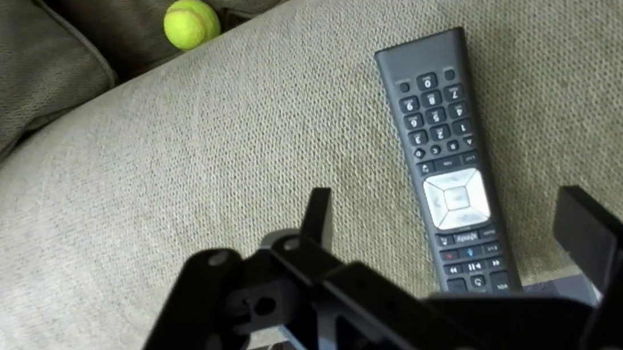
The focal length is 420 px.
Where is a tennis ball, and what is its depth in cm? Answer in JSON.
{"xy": [191, 24], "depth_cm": 47.2}
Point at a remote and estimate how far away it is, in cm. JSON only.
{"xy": [441, 117], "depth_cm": 22.7}
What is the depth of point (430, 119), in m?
0.229
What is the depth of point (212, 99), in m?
0.307
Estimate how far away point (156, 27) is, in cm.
51.0
